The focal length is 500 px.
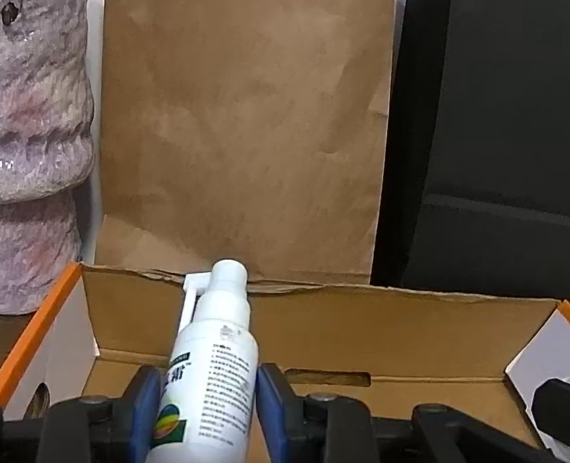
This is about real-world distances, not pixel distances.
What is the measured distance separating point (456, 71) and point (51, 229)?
29.2 centimetres

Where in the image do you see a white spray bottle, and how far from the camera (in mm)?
[206,396], 129 mm

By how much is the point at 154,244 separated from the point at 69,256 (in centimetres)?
6.8

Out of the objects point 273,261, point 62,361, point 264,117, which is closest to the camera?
point 62,361

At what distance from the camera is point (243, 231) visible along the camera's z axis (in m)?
0.35

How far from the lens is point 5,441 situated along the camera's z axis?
0.08m

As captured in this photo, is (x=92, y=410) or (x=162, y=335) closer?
(x=92, y=410)

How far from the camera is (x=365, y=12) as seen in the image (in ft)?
1.04

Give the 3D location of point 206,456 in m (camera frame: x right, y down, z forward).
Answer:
(-0.018, 0.056, 0.115)

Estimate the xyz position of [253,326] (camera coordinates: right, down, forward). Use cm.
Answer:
(-1.9, 5.8, 30.7)

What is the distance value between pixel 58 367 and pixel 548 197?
0.32 meters

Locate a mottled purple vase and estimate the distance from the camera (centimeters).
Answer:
(3,133), 26.8 centimeters

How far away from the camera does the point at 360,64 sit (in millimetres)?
325

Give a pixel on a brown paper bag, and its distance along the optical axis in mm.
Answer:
(246, 119), 330 mm

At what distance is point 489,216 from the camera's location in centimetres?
31.1

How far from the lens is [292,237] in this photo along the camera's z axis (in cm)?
34.8

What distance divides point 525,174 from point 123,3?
0.30 metres

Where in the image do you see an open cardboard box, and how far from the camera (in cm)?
(320,322), 30.9 cm

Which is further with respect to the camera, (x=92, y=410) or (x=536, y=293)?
(x=536, y=293)

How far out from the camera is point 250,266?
35.5cm

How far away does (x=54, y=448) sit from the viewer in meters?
0.07
